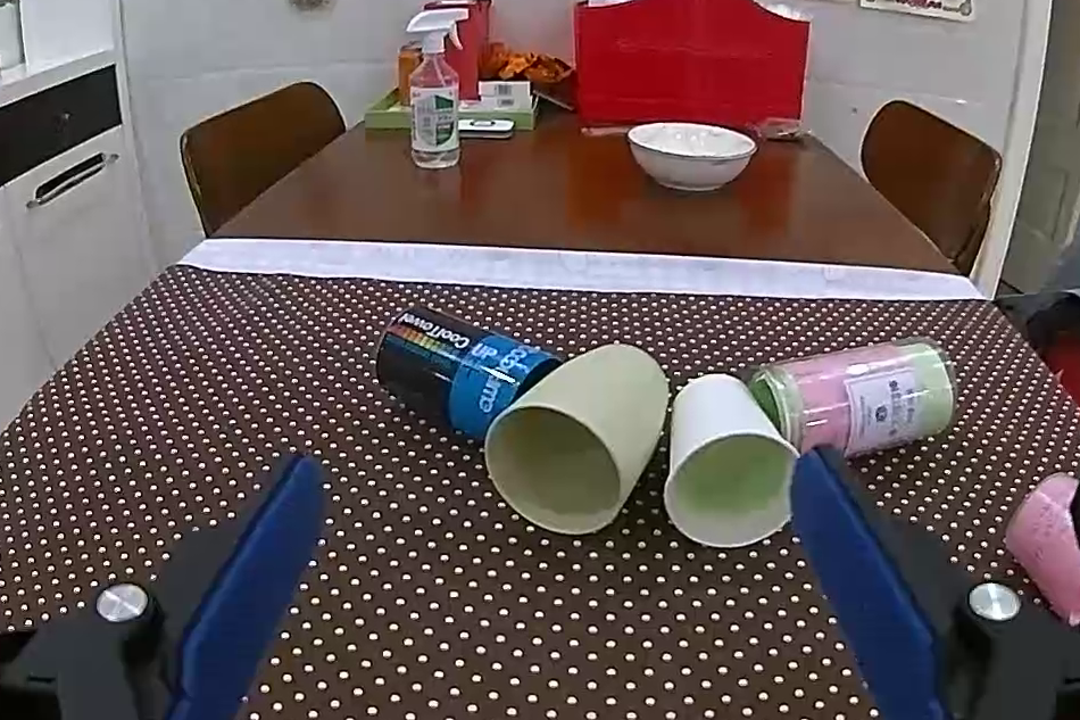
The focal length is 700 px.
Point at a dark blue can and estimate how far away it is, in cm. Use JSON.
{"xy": [463, 366], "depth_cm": 41.0}
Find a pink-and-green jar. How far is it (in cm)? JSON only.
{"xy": [861, 395], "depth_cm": 38.2}
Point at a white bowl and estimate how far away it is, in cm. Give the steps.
Position in the image: (692, 152)
Edges: (632, 157), (752, 157)
Span in the image = 752 - 632 = 120 px
Physical span ≈ 15.5 cm
Distance = focal length * physical span / span in the image = 700 * 15.5 / 120 = 90.4 cm
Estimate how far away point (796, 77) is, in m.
1.18
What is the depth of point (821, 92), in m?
1.38
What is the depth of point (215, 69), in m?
1.44
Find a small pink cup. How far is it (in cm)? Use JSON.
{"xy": [1060, 554], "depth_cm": 27.7}
